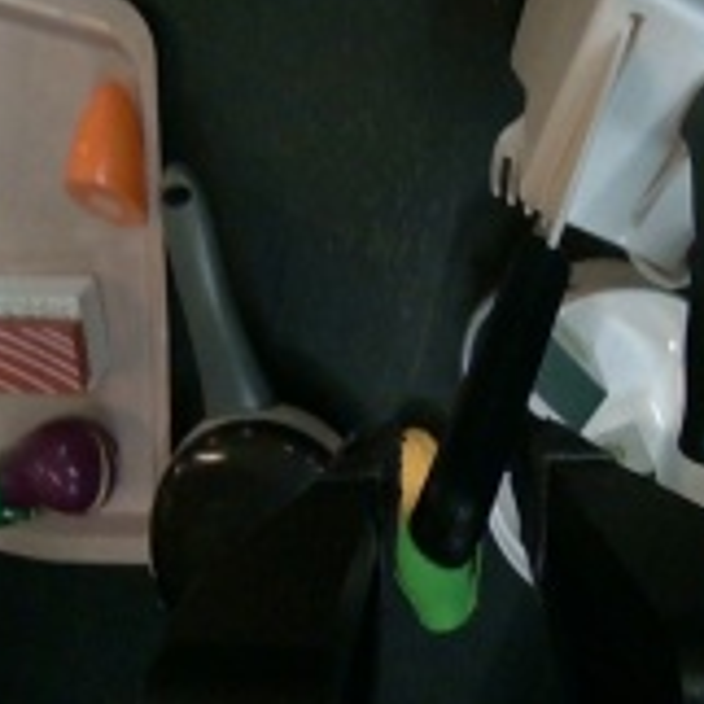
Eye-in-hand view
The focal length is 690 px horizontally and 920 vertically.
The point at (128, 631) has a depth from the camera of 16 in.
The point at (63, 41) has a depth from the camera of 12 in.
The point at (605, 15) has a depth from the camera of 6 in.
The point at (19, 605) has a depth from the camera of 16 in.
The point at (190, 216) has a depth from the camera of 11 in.
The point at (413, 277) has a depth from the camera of 13 in.
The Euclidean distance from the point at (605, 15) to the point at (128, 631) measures 14 in.
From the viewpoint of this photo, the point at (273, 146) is 12 in away.
